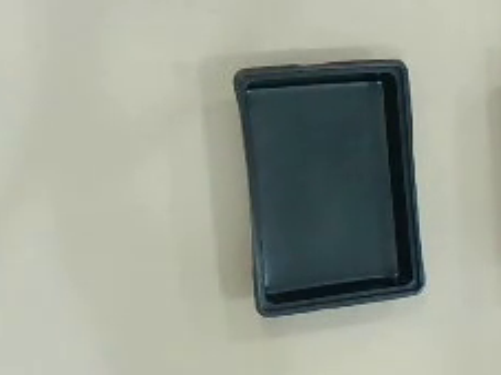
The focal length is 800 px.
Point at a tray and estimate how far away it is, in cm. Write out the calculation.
Location: (329, 166)
Edge pixels: (319, 66), (342, 305)
Size in pixels = √((342 − 319)² + (305 − 66)²) = 240 px
Real size ≈ 18.9 cm
Depth = focal length × real size ÷ size in pixels = 800 × 18.9 ÷ 240 = 63.0 cm
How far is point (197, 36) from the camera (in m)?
0.593
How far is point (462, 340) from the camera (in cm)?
69.5
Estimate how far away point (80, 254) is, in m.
0.593
